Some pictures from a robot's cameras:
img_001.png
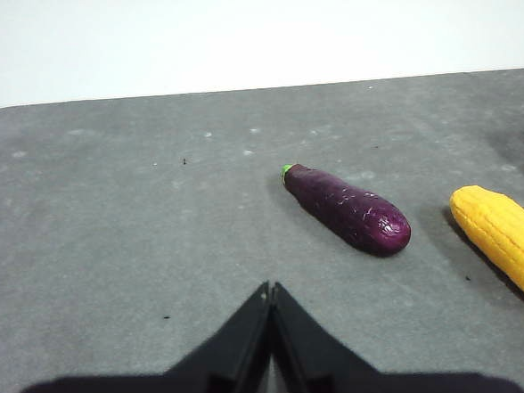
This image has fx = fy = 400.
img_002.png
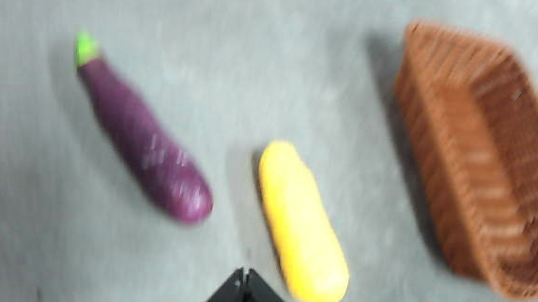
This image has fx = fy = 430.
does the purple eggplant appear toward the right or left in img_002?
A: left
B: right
A: left
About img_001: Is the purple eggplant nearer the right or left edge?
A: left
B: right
B: right
